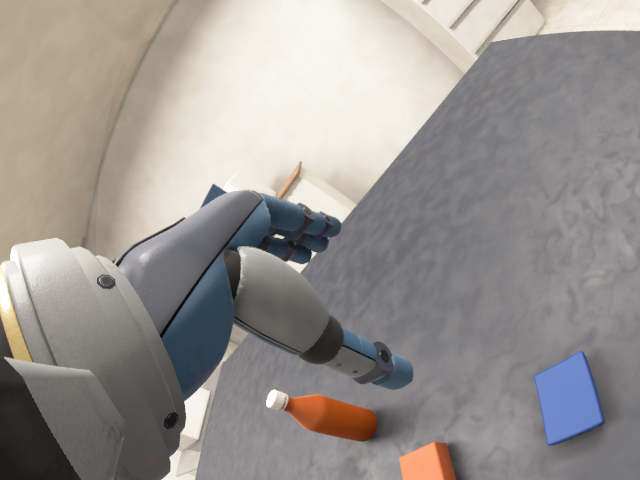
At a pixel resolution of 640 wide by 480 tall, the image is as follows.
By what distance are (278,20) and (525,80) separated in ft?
8.89

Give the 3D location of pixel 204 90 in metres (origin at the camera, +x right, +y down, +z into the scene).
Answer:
(-1.232, -1.595, 2.583)

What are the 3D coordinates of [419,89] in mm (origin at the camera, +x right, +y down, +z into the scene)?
(1061, -1604, 2622)

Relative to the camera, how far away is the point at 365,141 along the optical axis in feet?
9.56

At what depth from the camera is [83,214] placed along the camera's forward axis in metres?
3.04

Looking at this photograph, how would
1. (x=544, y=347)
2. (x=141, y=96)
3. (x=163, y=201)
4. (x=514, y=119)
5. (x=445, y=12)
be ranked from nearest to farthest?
(x=544, y=347) → (x=514, y=119) → (x=445, y=12) → (x=141, y=96) → (x=163, y=201)

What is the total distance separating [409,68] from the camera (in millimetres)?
2513

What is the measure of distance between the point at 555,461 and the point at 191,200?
3.60 meters

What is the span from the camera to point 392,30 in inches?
91.05

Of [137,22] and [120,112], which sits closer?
[137,22]

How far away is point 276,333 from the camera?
81mm

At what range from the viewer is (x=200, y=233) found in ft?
0.25

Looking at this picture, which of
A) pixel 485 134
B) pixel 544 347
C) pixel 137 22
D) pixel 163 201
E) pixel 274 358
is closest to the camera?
pixel 544 347

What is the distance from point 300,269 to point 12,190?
294.2 cm

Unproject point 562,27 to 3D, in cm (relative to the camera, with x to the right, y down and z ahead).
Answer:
(204.0, -178.8, 127.7)

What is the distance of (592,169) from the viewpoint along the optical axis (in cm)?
26.6

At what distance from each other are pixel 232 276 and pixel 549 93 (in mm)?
661

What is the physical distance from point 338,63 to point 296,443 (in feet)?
9.85

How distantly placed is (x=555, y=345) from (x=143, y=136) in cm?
371.6

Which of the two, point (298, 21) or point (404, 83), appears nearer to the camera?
point (298, 21)

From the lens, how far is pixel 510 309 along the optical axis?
12.27 inches

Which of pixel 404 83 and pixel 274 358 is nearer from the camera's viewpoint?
pixel 274 358

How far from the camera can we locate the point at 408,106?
2718 mm
